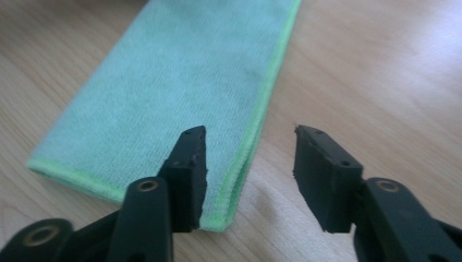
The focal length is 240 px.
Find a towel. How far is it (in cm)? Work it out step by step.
Location: (185, 74)
Opposite edges: (98, 67), (263, 118)
Span in pixels = sqrt((263 - 98)^2 + (118 - 67)^2) = 173 px
Physical span: about 13.3 cm
Distance from the camera = focal length * physical span / span in pixels = 240 * 13.3 / 173 = 18.5 cm
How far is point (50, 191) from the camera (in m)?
0.140
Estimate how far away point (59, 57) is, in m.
0.186
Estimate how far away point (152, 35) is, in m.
0.200
